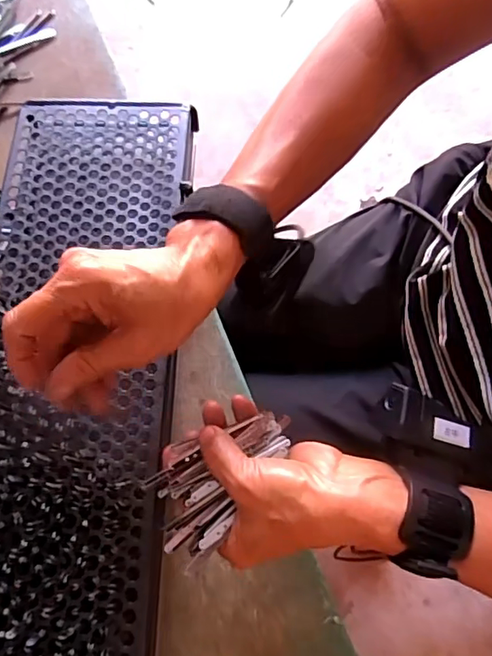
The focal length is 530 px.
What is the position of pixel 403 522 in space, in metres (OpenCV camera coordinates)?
(0.080, 0.100, 0.276)

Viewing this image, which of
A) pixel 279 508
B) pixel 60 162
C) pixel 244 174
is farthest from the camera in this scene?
pixel 60 162

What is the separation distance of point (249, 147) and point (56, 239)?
0.171 meters

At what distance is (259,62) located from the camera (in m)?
1.246

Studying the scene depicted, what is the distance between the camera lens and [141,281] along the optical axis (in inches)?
10.41

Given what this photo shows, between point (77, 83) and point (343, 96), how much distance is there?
0.320m

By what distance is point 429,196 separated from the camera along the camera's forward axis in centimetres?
48.1

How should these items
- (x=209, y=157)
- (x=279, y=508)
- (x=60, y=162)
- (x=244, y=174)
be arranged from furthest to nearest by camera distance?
(x=209, y=157), (x=60, y=162), (x=244, y=174), (x=279, y=508)

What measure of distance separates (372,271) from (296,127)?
198mm

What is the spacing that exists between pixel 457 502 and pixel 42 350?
23.2 cm

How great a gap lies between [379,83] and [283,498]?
25.3 centimetres

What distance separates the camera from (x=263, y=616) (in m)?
0.382

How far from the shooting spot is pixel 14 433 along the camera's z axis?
34.1 cm

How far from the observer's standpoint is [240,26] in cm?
127.1

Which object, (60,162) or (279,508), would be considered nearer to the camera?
(279,508)

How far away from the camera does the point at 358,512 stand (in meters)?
0.275

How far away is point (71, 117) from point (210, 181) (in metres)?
0.710

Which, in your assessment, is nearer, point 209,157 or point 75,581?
point 75,581

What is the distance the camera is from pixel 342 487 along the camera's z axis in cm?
28.3

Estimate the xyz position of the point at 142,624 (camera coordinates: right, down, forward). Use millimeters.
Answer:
(-64, 181, 320)

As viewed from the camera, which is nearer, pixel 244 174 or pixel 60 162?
pixel 244 174

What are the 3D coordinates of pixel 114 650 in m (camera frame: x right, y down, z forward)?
(-0.080, 0.193, 0.313)

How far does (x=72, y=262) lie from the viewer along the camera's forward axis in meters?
0.253
